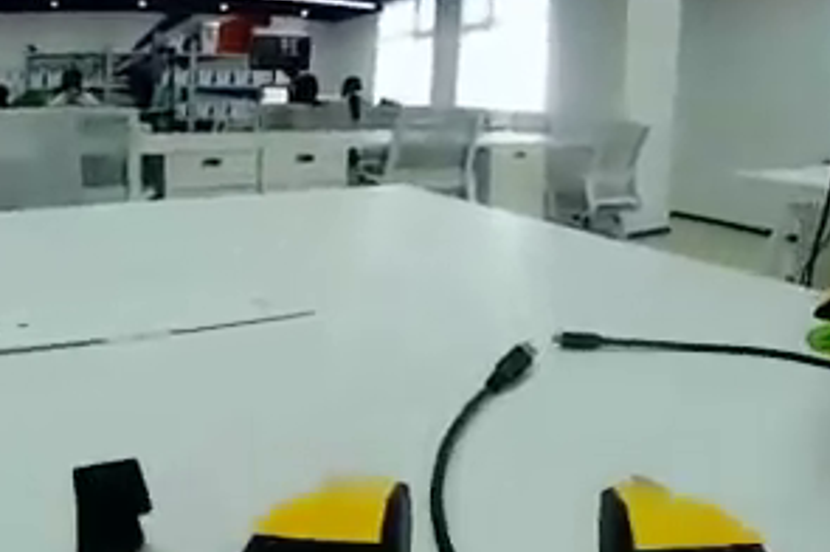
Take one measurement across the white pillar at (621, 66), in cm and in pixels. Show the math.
True size: about 105.4 cm
Edges: (553, 64), (676, 69)
Size in the image = sqrt((676 - 553)^2 + (69 - 64)^2) = 123 px
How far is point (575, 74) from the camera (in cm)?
486.5
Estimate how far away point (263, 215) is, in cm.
86.0
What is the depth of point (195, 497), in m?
0.22
